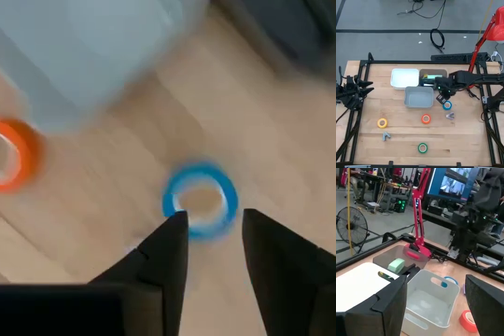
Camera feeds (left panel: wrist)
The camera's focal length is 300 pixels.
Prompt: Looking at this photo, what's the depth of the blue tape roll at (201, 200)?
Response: ~25.4 centimetres

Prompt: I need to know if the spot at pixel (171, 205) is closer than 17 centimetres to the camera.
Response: no

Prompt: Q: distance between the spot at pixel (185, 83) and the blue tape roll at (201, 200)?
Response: ~9.9 centimetres

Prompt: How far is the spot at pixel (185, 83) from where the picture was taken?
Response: ~25.4 centimetres

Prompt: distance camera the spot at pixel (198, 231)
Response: ~25.1 centimetres

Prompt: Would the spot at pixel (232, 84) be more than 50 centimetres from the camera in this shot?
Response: no

